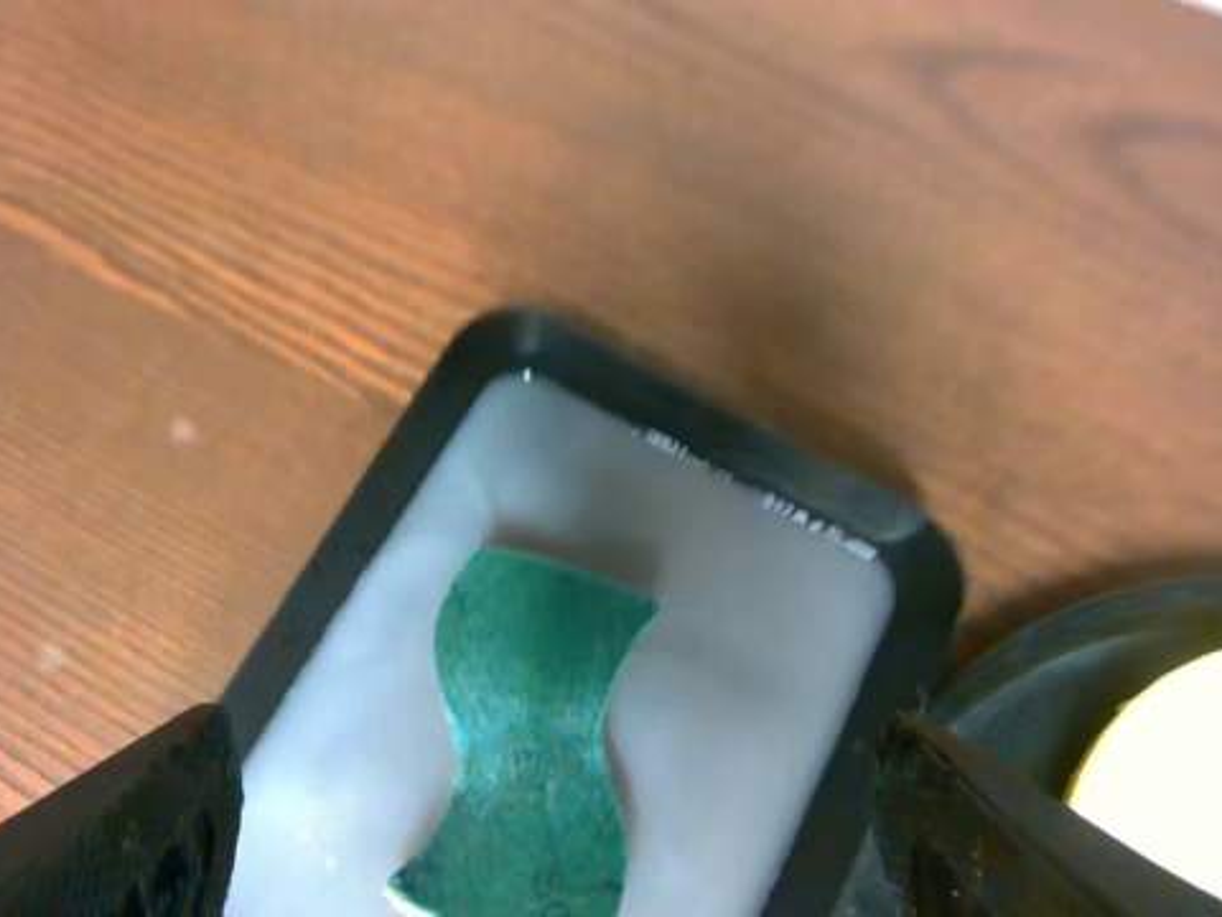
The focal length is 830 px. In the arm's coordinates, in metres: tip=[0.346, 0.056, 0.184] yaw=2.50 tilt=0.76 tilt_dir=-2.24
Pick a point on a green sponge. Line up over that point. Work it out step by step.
Green sponge: at (525, 854)
Where the gripper would land: (536, 730)
Error right in the image ≈ -0.002 m
Error up in the image ≈ -0.035 m
Image right, in the arm's axes = (cos(yaw), sin(yaw)) = (cos(2.50), sin(2.50)) = (-0.801, 0.598)
Image up, in the arm's axes = (-sin(yaw), cos(yaw)) = (-0.598, -0.801)
Move = error right × image right + error up × image up = -0.002 × (-0.801, 0.598) + (-0.035) × (-0.598, -0.801) = (0.023, 0.027) m
New position = tip + move = (0.346, 0.056) + (0.023, 0.027) = (0.369, 0.083) m
Distance to move = √(0.023² + 0.027²) = 0.035 m
Lined up already (within 0.02 m)? 0.035 ≥ 0.02, so no
